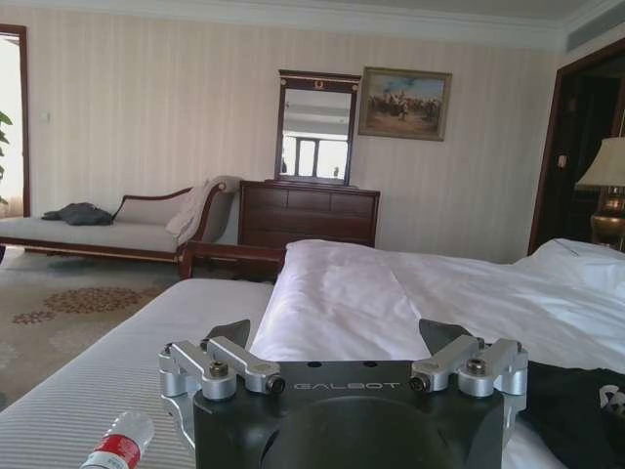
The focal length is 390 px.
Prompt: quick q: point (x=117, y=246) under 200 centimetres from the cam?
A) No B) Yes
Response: A) No

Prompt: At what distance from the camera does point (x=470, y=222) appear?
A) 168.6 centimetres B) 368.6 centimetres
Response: B) 368.6 centimetres

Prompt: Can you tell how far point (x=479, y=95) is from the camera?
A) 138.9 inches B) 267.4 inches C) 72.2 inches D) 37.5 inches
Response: A) 138.9 inches

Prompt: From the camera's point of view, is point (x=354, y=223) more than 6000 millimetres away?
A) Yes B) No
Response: B) No

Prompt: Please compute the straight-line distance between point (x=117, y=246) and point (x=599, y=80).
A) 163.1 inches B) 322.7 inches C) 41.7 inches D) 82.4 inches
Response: A) 163.1 inches

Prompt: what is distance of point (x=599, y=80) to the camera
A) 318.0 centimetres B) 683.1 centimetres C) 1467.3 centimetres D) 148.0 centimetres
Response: A) 318.0 centimetres

